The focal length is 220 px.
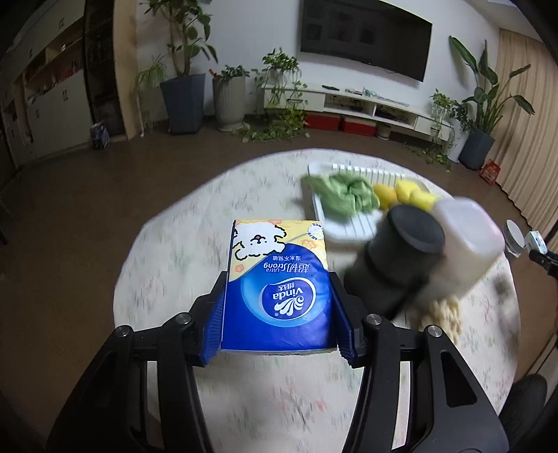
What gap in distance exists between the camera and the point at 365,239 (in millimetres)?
264

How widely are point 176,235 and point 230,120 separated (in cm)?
165.0

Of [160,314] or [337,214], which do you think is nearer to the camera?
[160,314]

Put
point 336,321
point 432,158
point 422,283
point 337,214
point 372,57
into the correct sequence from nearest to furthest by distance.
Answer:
1. point 336,321
2. point 422,283
3. point 337,214
4. point 372,57
5. point 432,158

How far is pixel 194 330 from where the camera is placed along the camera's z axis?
0.069m

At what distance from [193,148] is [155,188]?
1.730 feet

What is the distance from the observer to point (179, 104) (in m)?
1.487

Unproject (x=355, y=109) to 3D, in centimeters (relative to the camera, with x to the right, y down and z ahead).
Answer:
(76.5, -110.0, 178.9)

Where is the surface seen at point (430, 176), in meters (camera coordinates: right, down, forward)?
(1.290, -0.387, 1.455)

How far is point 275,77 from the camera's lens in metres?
1.461

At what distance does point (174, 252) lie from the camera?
0.266m

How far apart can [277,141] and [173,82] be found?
3.340 ft

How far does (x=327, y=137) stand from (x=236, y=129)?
2.608 ft

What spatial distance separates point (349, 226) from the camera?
1.050 feet

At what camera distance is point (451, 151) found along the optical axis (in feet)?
5.807

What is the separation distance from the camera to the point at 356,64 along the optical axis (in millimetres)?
1558

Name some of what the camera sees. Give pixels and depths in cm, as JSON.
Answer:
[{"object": "floral-clothed tabletop", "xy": [174, 265], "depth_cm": 25.0}, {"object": "glossy dark-blue rectangular tissue pack", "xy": [277, 282], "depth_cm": 9.8}]

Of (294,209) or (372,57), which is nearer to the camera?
(294,209)
